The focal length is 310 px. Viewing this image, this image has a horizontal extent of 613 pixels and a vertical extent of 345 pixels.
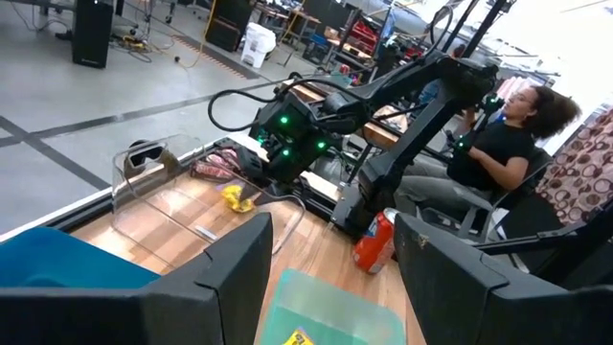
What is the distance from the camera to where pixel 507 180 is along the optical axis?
179.6 centimetres

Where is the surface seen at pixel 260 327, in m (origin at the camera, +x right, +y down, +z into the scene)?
(-0.064, 0.202, 0.410)

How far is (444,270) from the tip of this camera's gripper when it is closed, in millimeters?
42

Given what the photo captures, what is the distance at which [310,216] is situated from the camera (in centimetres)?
68.3

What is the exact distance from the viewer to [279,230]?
0.595 metres

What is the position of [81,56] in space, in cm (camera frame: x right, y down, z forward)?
(-204.0, -107.1, 276.3)

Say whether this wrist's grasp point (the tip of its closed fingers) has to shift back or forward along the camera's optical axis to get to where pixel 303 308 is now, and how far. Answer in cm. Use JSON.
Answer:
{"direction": "forward", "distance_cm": 34.2}

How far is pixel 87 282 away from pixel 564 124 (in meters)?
2.204

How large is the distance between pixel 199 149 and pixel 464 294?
0.657 meters

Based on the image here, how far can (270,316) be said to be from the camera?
1.412 ft

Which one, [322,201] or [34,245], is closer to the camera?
[34,245]

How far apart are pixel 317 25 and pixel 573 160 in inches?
150.91

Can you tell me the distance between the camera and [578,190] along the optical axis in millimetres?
2702

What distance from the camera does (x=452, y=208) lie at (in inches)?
78.03

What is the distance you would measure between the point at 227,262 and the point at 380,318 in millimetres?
443

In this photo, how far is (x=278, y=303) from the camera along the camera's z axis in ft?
1.467

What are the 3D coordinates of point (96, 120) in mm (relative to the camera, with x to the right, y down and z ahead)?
(-1498, -386, 2171)

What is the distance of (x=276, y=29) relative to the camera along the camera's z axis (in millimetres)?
5139

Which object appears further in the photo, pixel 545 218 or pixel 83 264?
pixel 545 218

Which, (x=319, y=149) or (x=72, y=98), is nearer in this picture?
(x=319, y=149)

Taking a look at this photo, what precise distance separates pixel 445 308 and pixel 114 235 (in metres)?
0.475

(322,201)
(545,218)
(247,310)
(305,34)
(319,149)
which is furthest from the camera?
(305,34)

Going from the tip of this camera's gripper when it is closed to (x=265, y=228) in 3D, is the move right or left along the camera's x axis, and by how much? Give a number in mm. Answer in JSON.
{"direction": "left", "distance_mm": 23}

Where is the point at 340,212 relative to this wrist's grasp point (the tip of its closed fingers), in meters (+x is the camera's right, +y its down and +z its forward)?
(0.062, 0.065, 0.595)

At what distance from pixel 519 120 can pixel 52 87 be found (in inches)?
125.60

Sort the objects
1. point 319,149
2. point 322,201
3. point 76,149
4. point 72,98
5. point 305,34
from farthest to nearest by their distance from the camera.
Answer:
point 305,34 → point 72,98 → point 76,149 → point 322,201 → point 319,149

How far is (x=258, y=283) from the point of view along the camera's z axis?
0.084 meters
